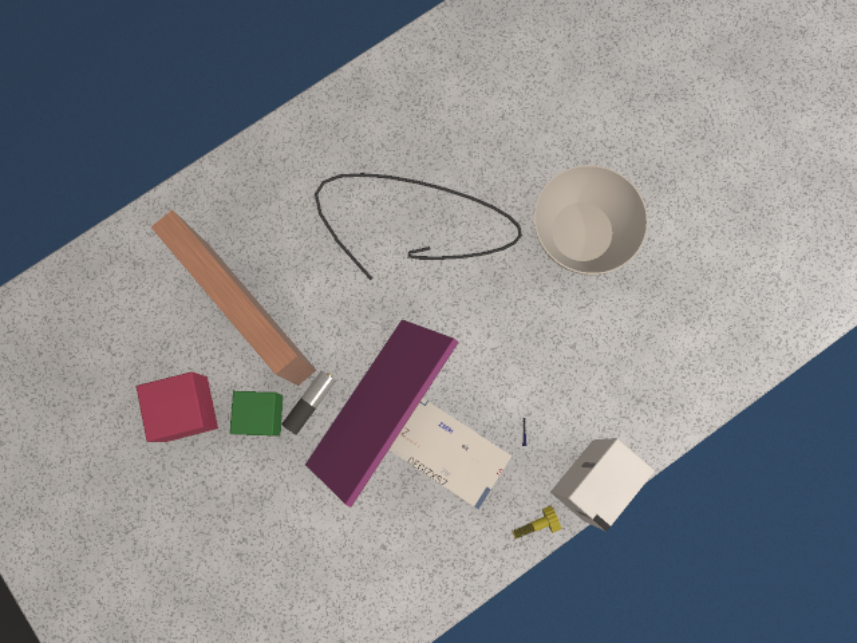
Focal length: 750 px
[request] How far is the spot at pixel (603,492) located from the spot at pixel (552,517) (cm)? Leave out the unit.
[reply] 8.5
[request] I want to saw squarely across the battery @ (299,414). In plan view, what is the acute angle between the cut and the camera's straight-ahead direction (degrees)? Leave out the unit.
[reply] 54
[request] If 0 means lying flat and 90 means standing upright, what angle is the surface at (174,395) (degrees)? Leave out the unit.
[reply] 0
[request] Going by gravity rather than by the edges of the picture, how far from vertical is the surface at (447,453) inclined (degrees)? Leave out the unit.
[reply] 90
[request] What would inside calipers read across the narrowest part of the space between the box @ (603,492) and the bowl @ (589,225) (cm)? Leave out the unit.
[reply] 15.4
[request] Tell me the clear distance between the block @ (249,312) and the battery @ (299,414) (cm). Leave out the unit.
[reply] 0.5
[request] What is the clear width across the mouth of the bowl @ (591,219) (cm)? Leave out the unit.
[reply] 10.6
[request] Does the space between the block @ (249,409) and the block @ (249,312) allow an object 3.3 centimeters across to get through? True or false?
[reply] False.
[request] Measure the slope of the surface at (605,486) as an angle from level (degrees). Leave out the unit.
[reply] 0
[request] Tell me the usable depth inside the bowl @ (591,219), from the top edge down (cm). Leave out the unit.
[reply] 4.3
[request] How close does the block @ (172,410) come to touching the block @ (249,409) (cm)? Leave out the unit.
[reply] 2.1
